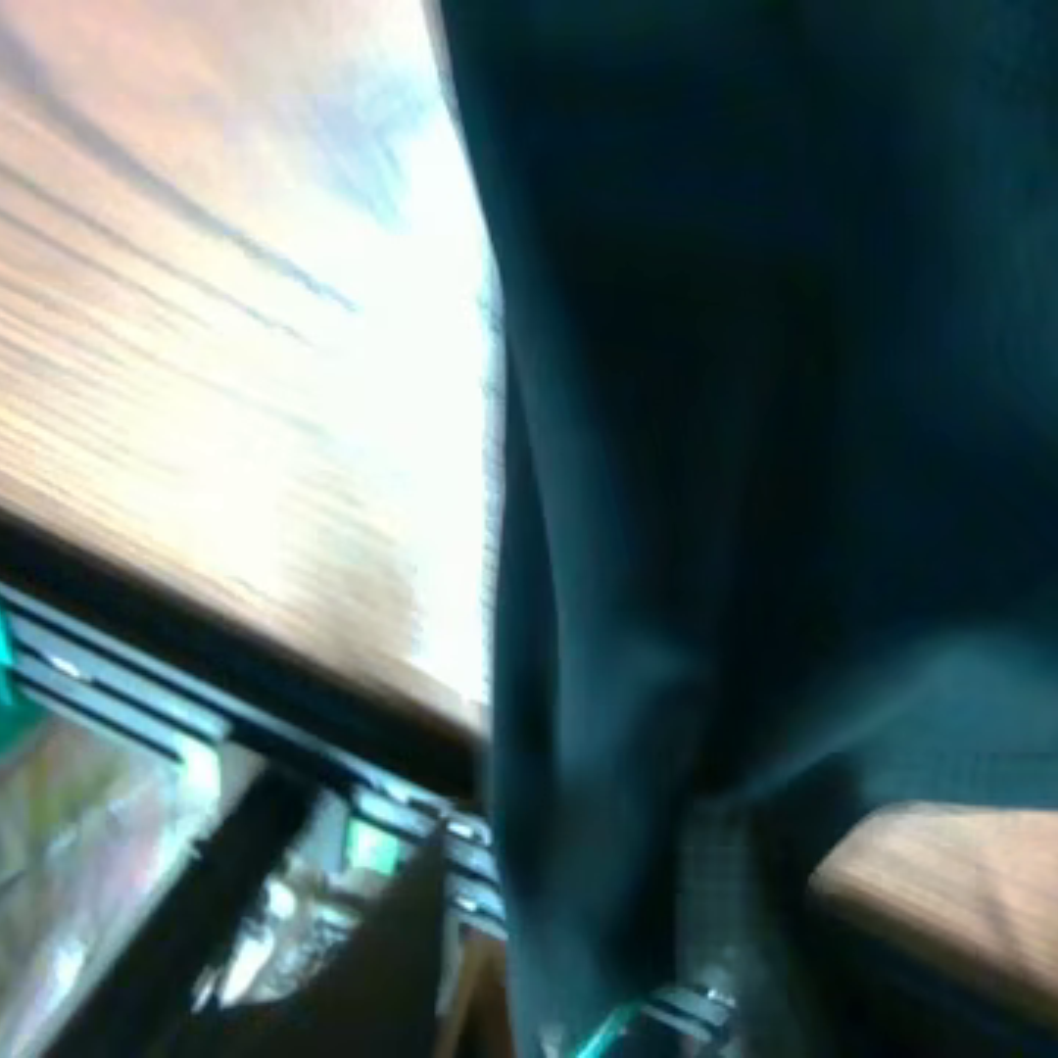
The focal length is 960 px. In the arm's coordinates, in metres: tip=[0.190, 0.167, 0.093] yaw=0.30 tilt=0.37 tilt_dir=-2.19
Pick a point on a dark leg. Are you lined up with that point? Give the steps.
Dark leg: at (839, 442)
Going straight down, the gripper lands at: (753, 414)
Error right in the image ≈ 0.015 m
Error up in the image ≈ -0.005 m
Image right, in the arm's axes = (cos(yaw), sin(yaw)) = (cos(0.30), sin(0.30)) = (0.955, 0.296)
Image up, in the arm's axes = (-sin(yaw), cos(yaw)) = (-0.296, 0.955)
Move = error right × image right + error up × image up = 0.015 × (0.955, 0.296) + (-0.005) × (-0.296, 0.955) = (0.016, 0.000) m
Target = tip + move = (0.190, 0.167) + (0.016, 0.000) = (0.206, 0.167) m
Length of the move = √(0.016² + 0.000²) = 0.016 m
Lined up (within 0.02 m)? 0.016 < 0.02, so yes
